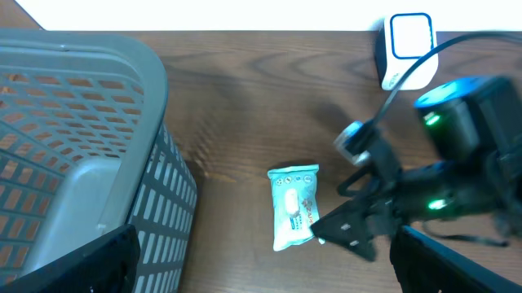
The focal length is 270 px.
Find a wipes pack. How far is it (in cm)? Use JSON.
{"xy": [292, 179], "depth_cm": 42.2}
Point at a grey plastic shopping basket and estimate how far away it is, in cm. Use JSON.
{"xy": [95, 174], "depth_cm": 45.9}
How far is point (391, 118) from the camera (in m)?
0.490
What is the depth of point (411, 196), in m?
0.253
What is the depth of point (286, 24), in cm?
57.8
